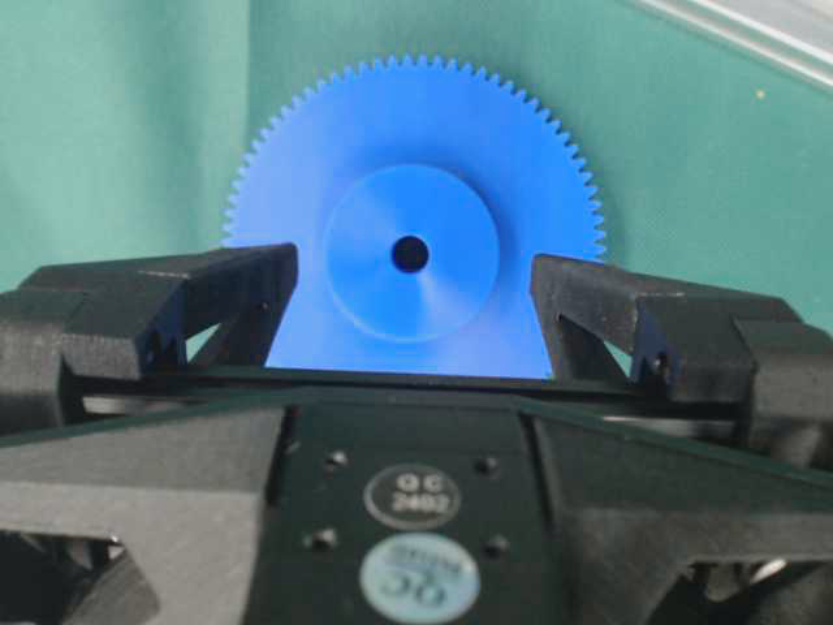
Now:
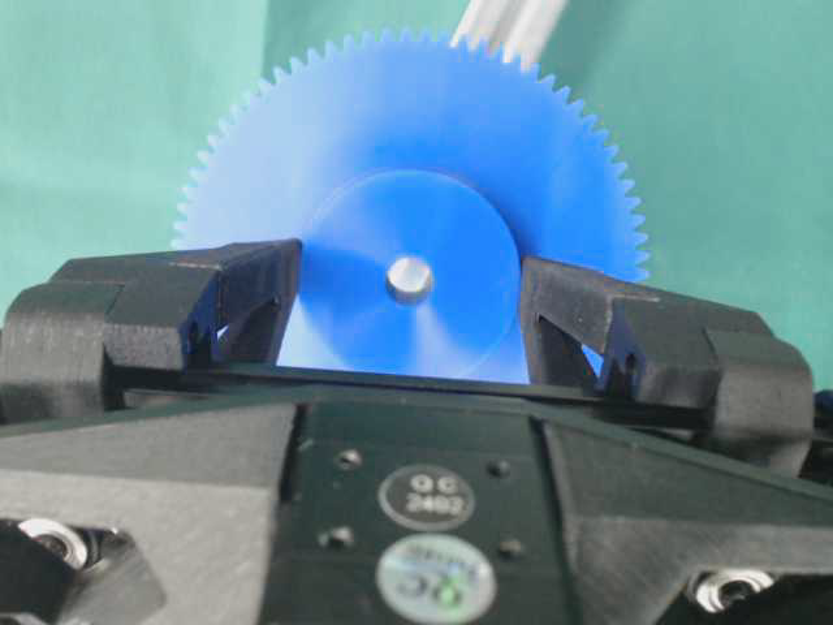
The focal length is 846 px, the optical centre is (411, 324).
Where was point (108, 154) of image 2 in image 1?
out of view
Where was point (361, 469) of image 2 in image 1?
moved
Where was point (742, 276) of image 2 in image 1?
out of view
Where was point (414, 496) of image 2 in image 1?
moved
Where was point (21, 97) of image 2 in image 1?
out of view
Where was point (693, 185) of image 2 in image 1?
out of view
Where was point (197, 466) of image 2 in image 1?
moved
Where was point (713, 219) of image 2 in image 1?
out of view
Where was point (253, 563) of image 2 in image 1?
moved
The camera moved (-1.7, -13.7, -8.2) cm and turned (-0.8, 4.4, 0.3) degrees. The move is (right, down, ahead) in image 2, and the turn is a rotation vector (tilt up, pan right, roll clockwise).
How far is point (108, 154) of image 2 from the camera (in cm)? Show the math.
In image 1: out of view, so can't triangulate
Depth by eye ≈ 30.5 cm
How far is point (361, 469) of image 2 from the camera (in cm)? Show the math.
In image 1: it moved, so can't triangulate
Depth by eye ≈ 8.7 cm
